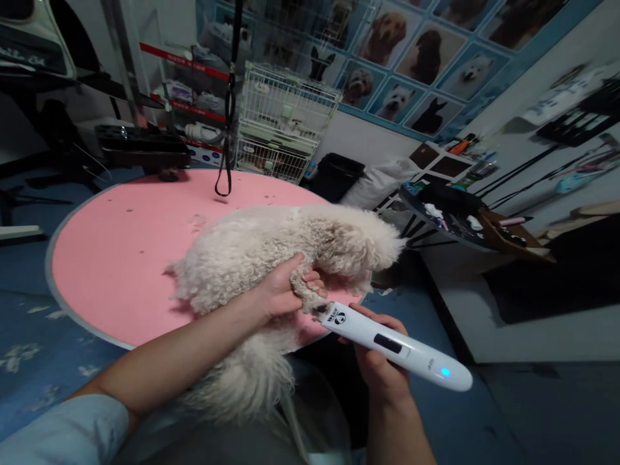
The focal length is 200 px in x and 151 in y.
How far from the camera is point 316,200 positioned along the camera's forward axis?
2.474 feet

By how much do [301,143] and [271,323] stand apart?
5.657 ft

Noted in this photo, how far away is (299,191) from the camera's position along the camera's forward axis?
0.776m

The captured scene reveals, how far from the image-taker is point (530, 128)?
143.1 cm

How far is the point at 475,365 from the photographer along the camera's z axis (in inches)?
54.94

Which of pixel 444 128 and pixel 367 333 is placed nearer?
pixel 367 333

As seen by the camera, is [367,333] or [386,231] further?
[386,231]

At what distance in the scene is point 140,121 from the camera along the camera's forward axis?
45.2cm

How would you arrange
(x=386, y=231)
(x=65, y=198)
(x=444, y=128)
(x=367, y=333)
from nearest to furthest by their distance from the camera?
(x=367, y=333), (x=386, y=231), (x=65, y=198), (x=444, y=128)

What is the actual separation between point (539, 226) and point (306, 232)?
1504mm

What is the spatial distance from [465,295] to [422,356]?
1.593 m

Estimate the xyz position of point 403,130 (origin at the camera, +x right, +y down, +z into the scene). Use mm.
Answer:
(811, -1187, 1863)

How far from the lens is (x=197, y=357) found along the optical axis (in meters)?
0.229

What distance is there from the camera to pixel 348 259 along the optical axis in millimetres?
380

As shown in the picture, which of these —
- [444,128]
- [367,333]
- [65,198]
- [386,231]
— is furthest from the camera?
[444,128]

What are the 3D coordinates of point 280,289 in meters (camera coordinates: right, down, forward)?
(-0.042, 0.105, 0.278)

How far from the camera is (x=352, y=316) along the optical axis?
26.0 centimetres

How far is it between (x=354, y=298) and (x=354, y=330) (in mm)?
232

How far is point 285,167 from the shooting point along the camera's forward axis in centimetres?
205.1

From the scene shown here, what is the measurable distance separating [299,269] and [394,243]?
0.206m

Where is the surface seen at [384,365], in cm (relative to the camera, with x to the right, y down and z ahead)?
(7.9, 19.0, 21.8)

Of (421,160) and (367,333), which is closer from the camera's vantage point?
(367,333)

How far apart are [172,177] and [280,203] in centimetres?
33.4
